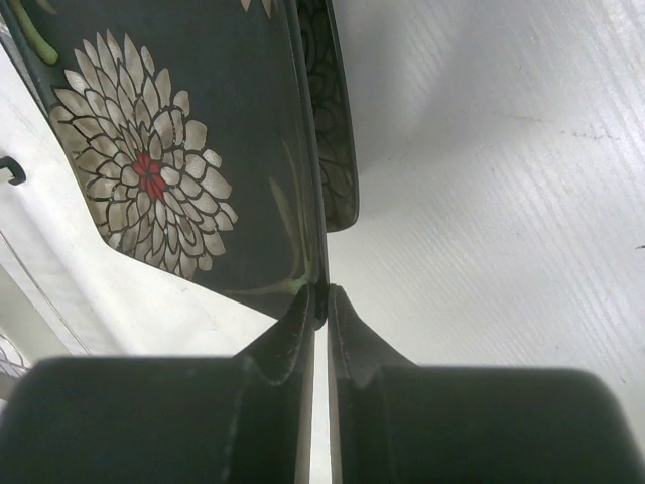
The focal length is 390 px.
**What's the depth to pixel (433, 307)?
(A) 8.9 inches (B) 4.4 inches**
(A) 8.9 inches

**From where the camera sits, does pixel (105, 156) lie nearer than pixel (527, 245)?
(A) No (B) Yes**
(A) No

**How far away from the viewer does pixel (258, 235) sit?
(A) 3.8 inches (B) 7.0 inches**
(B) 7.0 inches

**Guess how far pixel (1, 185) is from the lens.
(A) 3.2 inches (B) 6.7 inches (C) 1.5 inches (D) 14.0 inches**
(D) 14.0 inches

**Please tell me the depth of pixel (223, 123) as seen from the camera.
(A) 3.2 inches (B) 1.6 inches (C) 6.4 inches (D) 12.6 inches**
(C) 6.4 inches

**depth from camera for pixel (512, 332)
(A) 4.8 inches (B) 8.3 inches**
(B) 8.3 inches

**I'm wondering how far pixel (223, 123) is from pixel (512, 332).
(A) 15.5 inches (B) 7.1 inches (C) 33.8 inches**
(B) 7.1 inches

